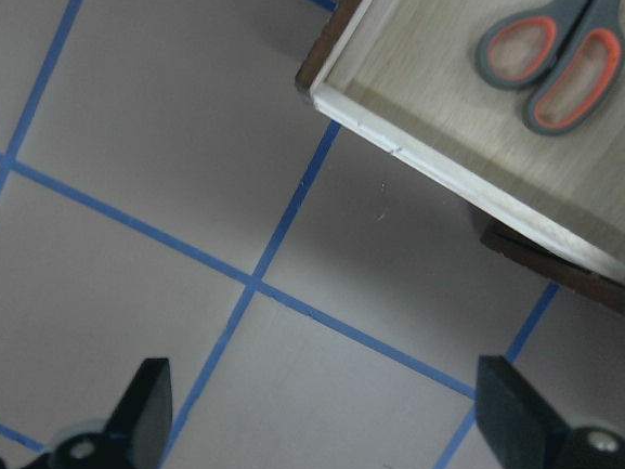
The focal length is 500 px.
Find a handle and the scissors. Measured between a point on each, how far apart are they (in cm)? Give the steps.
Handle: pixel (518, 50), depth ≈ 29.5 cm
Scissors: pixel (565, 43), depth ≈ 29.0 cm
Offset in the image plane ≈ 2.6 cm
Depth offset = 29.5 - 29.0 = 0.5 cm
Straight-line distance = sqrt(offset in the image plane^2 + depth offset^2) = sqrt(2.6^2 + 0.5^2) = 2.6 cm
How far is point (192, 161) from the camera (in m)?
0.434
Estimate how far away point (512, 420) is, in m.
0.123
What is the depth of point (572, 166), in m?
0.304
